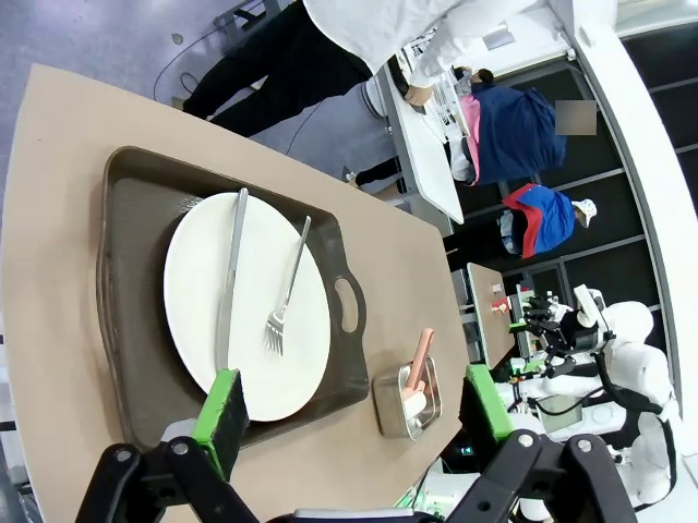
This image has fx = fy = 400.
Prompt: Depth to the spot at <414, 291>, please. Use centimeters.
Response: 92.0 cm

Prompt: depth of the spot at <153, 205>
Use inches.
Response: 14.2 in

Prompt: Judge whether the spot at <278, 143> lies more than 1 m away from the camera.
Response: yes

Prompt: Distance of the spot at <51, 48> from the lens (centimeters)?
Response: 91.7 cm

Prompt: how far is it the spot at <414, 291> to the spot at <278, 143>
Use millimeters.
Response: 1463 mm

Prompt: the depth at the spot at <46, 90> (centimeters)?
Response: 26.5 cm

